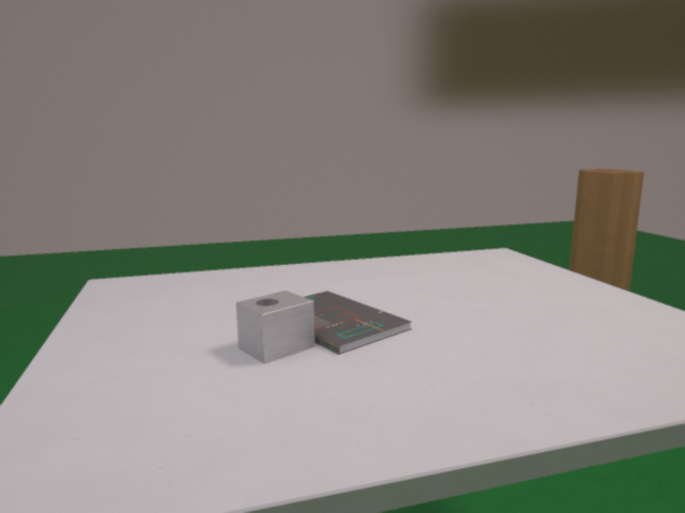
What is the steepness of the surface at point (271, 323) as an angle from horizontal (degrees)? 90
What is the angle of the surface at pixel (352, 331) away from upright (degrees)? 90
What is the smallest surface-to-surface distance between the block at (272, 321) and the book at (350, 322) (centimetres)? 1
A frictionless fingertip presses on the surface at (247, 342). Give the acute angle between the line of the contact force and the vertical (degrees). 90
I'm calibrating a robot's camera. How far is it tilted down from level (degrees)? 13
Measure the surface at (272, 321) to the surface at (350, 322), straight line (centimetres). 15
